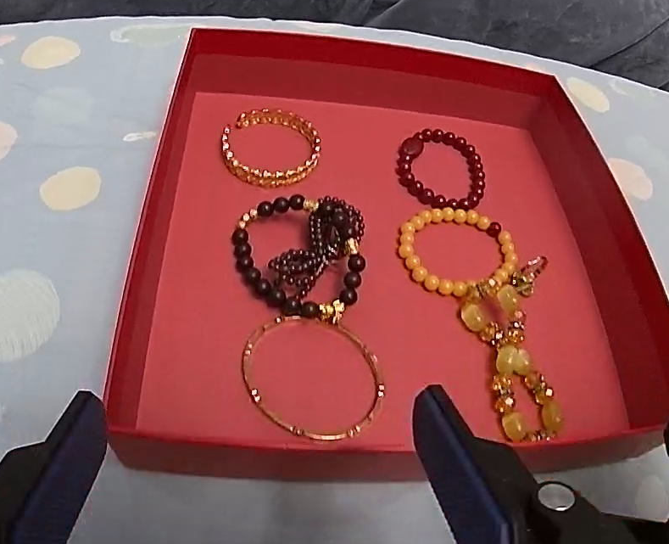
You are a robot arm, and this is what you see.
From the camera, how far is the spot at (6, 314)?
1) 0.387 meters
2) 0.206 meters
2
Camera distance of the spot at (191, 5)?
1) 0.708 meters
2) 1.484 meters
1
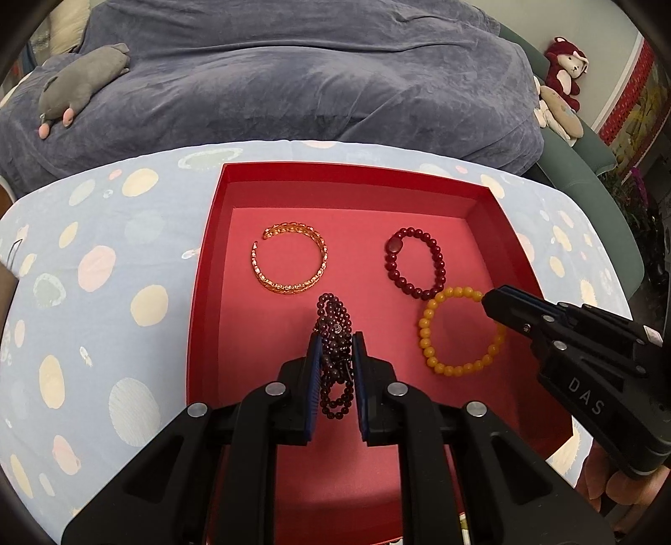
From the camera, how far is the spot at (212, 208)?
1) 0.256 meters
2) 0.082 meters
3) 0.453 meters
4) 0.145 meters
4
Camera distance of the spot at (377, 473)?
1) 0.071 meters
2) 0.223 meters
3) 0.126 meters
3
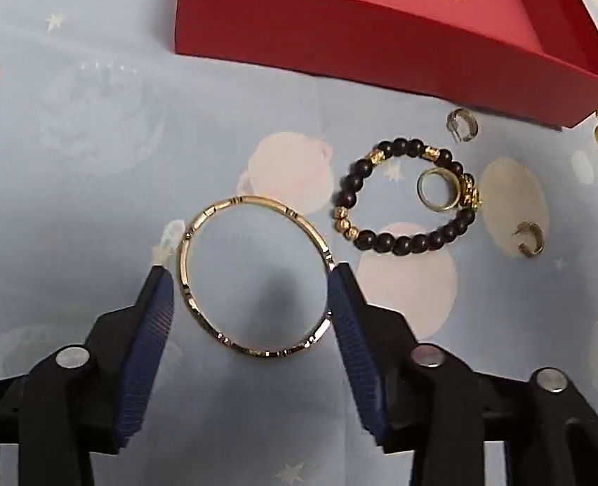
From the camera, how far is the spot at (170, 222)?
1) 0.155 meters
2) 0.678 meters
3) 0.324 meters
1
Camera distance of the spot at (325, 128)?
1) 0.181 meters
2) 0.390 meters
1
